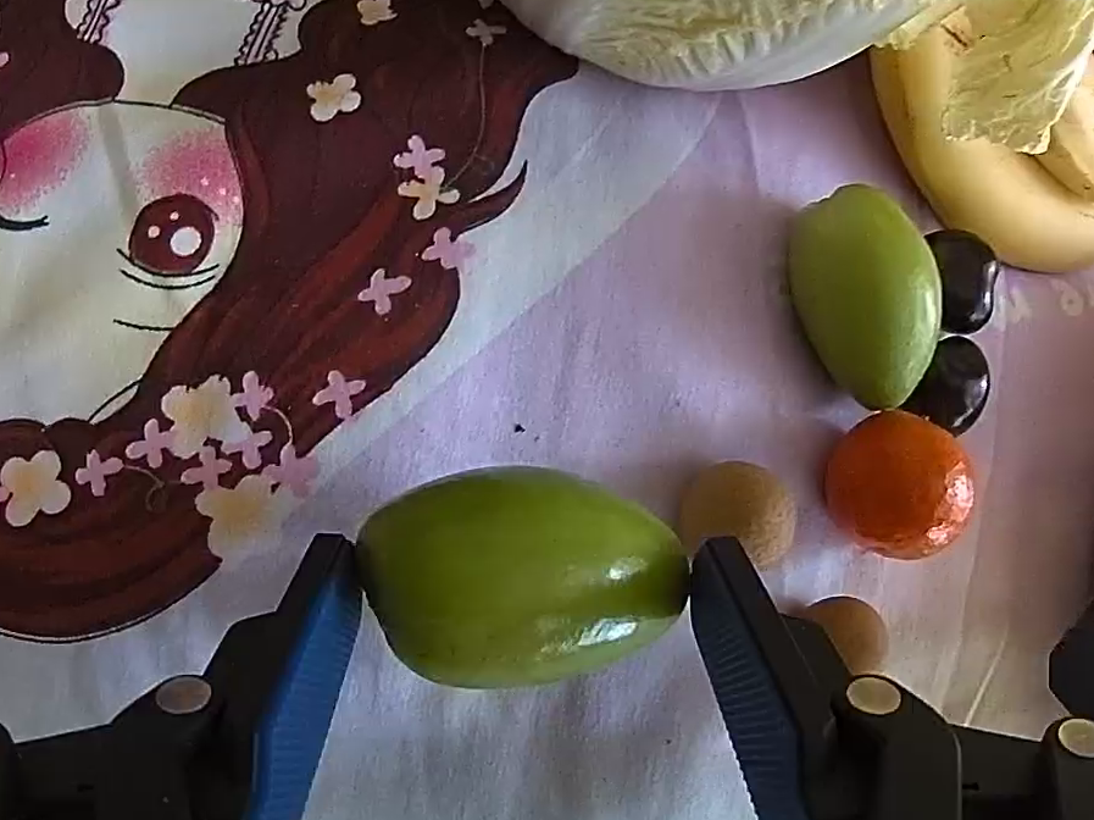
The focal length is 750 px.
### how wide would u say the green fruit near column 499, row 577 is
3.4 cm

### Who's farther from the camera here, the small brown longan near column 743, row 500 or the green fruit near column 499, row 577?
the small brown longan

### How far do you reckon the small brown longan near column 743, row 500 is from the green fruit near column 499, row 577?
6.8 cm

